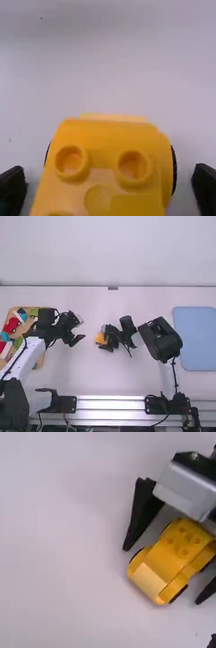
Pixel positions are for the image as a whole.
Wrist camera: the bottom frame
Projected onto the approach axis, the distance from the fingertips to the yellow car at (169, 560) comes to twelve centimetres.
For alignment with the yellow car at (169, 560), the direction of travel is right.
